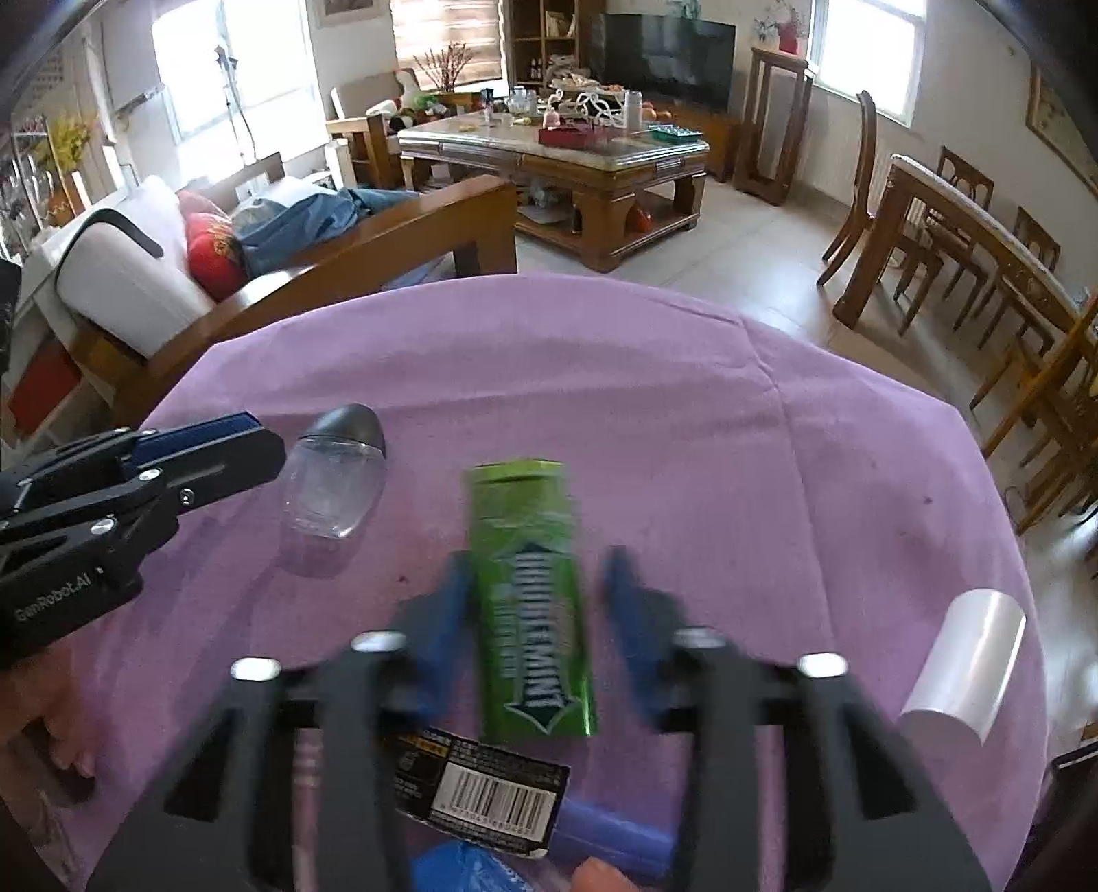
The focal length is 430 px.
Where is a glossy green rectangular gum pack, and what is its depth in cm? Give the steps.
Position in the image: (532, 604)
Edge pixels: (477, 606), (583, 595)
Span in the image = √((583 − 477)² + (606 − 595)²) = 107 px
Physical span ≈ 2.7 cm
Distance = focal length × physical span ÷ span in the image = 430 × 2.7 ÷ 107 = 10.9 cm
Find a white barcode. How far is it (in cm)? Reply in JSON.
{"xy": [481, 783], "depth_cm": 8.2}
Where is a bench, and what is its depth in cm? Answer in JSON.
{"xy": [486, 215], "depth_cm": 77.0}
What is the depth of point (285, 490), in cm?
15.4
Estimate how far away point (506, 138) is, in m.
1.379
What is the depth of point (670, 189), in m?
1.733
